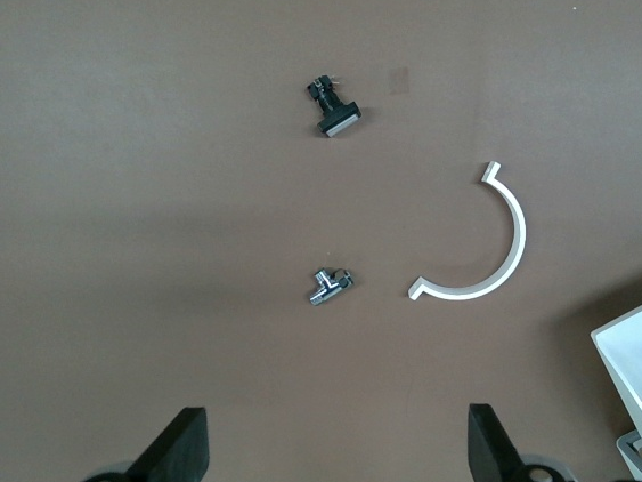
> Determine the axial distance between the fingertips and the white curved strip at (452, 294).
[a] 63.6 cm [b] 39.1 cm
[b] 39.1 cm
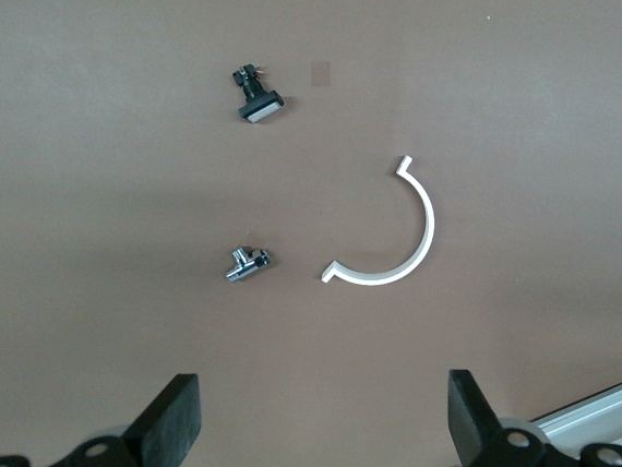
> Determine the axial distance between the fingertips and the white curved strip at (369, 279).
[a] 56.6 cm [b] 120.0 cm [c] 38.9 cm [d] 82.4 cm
[c] 38.9 cm
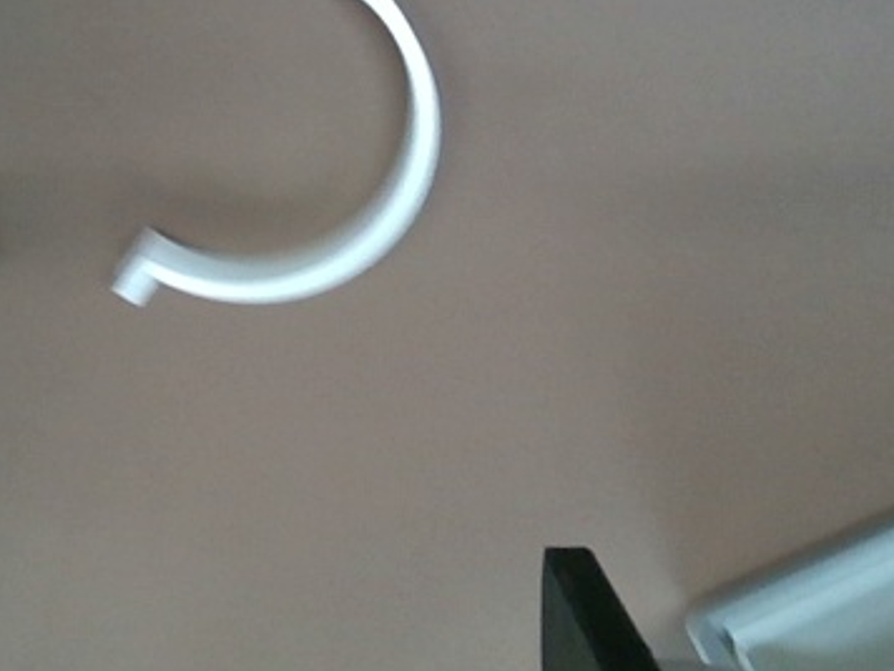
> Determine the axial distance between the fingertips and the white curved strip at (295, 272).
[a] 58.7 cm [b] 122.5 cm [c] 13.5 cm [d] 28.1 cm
[d] 28.1 cm
